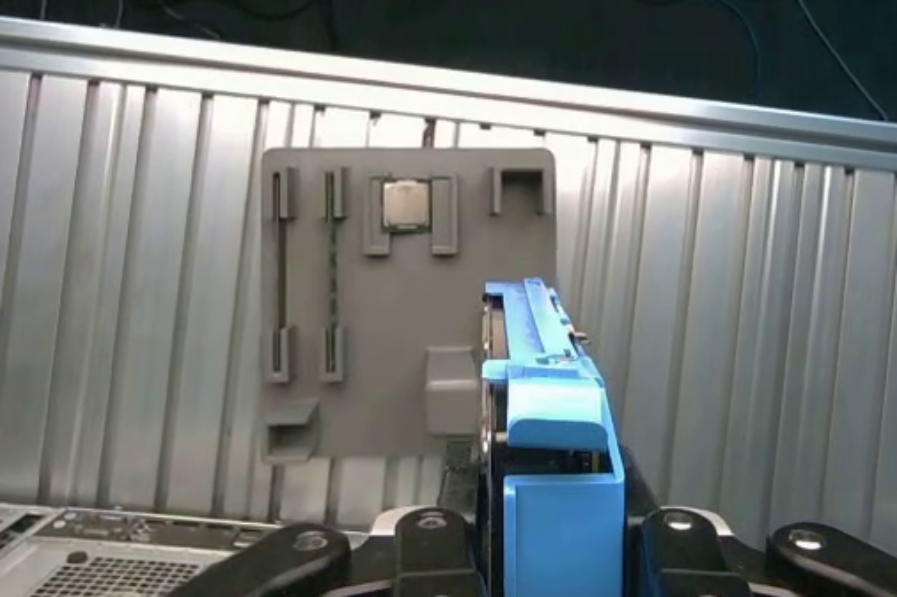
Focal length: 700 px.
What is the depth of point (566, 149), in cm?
51.6
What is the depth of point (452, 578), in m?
0.10
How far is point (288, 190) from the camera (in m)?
0.47
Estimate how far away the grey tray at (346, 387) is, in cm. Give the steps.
Physical span ≈ 21.7 cm
Edges: (407, 149), (407, 456)
Apparent span = 456 − 149 = 307 px
Distance from the camera = focal length × physical span ÷ apparent span = 700 × 21.7 ÷ 307 = 49.5 cm
